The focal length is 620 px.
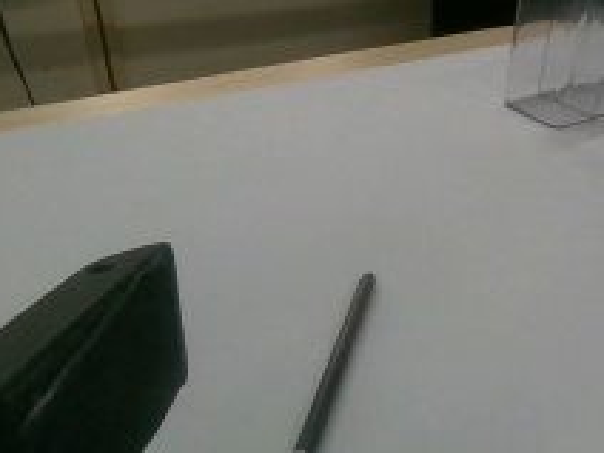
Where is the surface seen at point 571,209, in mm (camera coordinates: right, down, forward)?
(152, -10, 331)

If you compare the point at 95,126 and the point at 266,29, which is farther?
the point at 266,29

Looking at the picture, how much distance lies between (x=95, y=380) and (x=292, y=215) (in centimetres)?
26.6

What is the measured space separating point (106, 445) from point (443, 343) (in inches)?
7.60

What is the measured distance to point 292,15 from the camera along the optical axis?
5.467 feet

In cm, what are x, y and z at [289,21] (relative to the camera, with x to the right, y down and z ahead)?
(-2.8, -54.5, 167.3)

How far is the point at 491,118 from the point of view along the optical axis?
0.439 metres

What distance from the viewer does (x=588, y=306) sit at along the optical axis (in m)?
0.263

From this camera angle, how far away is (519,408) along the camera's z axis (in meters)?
0.217

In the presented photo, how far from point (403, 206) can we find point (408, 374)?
12.7cm

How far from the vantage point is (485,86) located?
49.5 centimetres

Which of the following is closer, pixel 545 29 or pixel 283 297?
pixel 283 297

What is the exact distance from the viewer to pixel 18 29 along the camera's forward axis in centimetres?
137.8

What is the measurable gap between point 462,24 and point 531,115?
1070 millimetres

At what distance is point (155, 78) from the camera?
1.583 metres

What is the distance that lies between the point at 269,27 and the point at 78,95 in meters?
0.495

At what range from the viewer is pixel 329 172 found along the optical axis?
37.5cm

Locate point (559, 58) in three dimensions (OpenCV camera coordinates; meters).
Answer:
(0.179, -0.117, 0.406)

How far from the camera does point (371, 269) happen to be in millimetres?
293

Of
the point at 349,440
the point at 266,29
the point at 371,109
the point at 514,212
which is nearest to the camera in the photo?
the point at 349,440

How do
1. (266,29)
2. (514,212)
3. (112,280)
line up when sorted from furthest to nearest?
(266,29) → (514,212) → (112,280)

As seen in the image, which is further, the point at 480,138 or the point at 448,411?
the point at 480,138

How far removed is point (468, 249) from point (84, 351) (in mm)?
256
